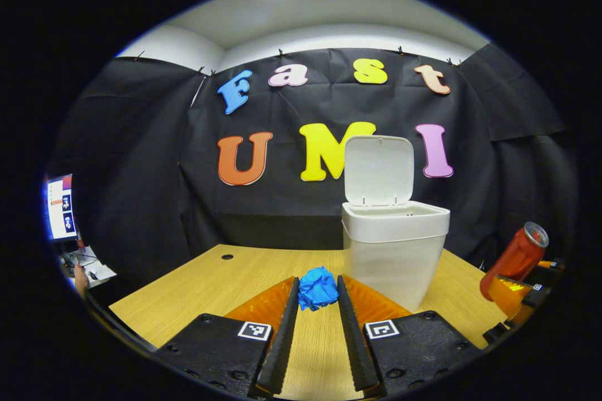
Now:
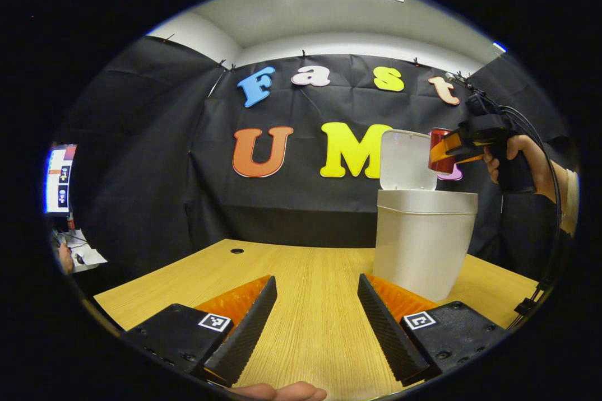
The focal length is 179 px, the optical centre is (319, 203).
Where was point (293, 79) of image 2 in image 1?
[270, 81]
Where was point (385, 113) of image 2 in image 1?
[368, 108]
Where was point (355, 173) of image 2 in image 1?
[335, 175]
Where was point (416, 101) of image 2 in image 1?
[401, 92]
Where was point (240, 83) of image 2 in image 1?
[220, 90]
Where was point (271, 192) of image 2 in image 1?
[256, 199]
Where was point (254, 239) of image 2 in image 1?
[246, 243]
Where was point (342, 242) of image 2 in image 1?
[327, 244]
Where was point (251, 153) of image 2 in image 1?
[234, 161]
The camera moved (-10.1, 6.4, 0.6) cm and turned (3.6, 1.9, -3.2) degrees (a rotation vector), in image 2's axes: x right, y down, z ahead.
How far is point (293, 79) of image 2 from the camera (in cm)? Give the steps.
In image 1: (270, 81)
Lens distortion: too large to triangulate
Depth by eye ≈ 77.0 cm
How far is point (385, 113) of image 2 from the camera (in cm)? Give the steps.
In image 1: (368, 108)
Lens distortion: too large to triangulate
Depth by eye ≈ 75.6 cm
